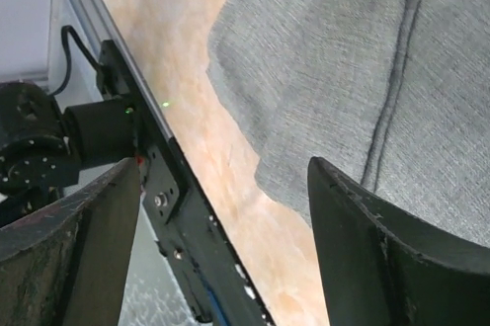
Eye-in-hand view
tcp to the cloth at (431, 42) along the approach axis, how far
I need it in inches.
1.9 in

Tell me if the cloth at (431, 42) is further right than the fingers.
Yes

